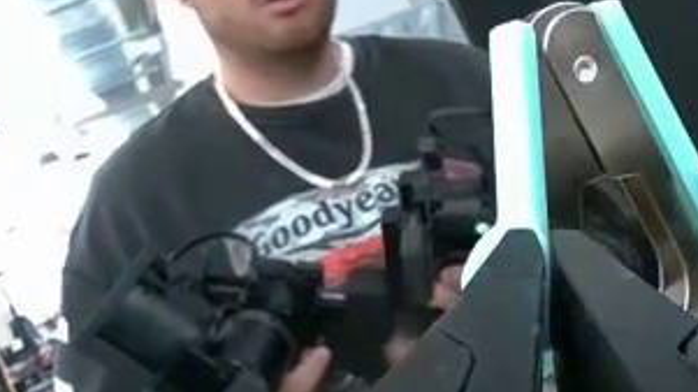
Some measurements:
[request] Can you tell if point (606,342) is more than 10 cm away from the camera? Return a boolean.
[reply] False
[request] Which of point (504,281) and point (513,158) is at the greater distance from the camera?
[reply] Point (513,158).
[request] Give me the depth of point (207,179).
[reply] About 75.9 cm.
